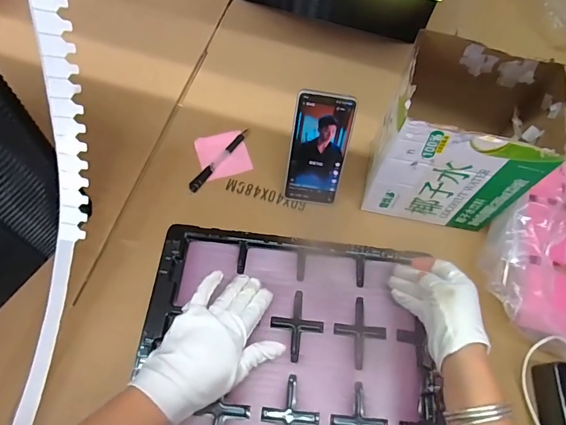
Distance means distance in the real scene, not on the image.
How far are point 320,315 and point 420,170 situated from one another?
0.23m

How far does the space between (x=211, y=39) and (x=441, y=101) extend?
421 millimetres

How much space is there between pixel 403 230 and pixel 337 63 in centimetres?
36.1

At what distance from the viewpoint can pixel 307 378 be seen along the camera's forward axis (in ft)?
1.64

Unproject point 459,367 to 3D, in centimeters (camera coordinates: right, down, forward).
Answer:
(17.4, 15.2, 39.8)

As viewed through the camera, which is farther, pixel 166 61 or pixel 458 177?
pixel 166 61

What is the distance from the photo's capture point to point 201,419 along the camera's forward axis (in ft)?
1.54

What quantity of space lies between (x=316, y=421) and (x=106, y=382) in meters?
0.25

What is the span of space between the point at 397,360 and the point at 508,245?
7.92 inches

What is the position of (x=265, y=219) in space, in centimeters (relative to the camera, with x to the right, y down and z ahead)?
(-2.6, 1.0, 59.2)

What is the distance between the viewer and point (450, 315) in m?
0.42

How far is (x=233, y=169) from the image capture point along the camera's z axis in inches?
24.59

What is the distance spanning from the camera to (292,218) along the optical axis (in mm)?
596

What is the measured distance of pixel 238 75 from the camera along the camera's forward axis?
28.78 inches

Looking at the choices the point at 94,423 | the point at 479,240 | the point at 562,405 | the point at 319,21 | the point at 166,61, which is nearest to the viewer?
the point at 94,423

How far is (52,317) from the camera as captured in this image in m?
0.46

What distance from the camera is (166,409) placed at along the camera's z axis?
15.77 inches

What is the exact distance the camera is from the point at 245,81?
73.2 cm

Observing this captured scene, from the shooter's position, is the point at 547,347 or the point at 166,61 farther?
the point at 166,61

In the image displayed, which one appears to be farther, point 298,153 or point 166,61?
point 166,61

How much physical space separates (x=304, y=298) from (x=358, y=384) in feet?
0.41

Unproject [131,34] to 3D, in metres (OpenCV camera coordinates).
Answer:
(-0.257, -0.302, 0.688)

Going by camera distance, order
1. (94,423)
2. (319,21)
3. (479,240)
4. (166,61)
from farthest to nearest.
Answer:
(319,21) → (166,61) → (479,240) → (94,423)
